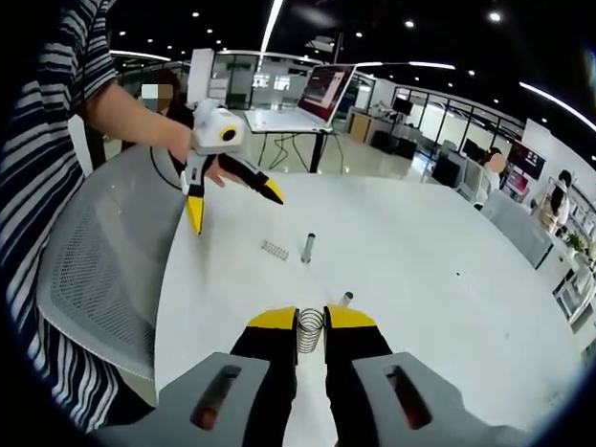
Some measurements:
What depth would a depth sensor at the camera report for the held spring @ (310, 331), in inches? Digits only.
4

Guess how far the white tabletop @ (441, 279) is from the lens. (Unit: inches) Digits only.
13

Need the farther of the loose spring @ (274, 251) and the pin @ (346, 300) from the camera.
loose spring

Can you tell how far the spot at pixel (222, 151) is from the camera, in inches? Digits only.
11

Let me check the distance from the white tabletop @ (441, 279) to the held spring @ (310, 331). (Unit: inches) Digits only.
15

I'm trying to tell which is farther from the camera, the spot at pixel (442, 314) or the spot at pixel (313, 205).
spot at pixel (313, 205)

